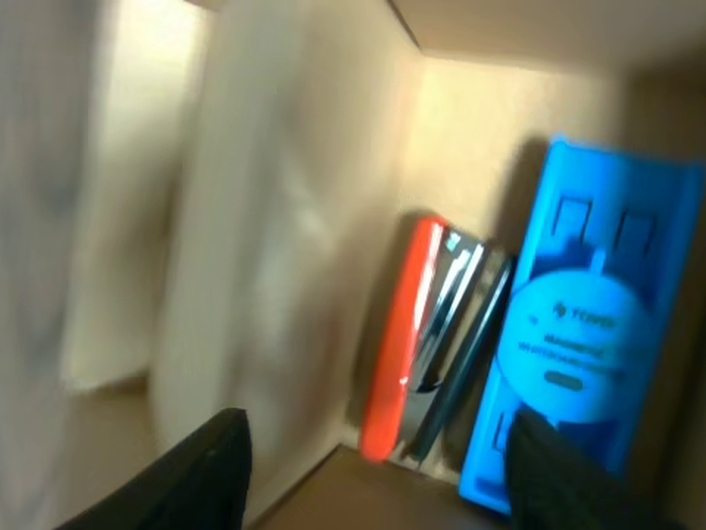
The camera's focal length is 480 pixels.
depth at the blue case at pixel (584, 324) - 16.3 centimetres.
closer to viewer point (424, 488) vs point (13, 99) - Point (424, 488).
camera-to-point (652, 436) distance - 17.9 centimetres.
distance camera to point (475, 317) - 18.9 centimetres.
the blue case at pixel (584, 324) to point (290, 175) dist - 11.2 centimetres.
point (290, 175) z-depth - 13.6 centimetres.
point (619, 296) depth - 15.9 centimetres.
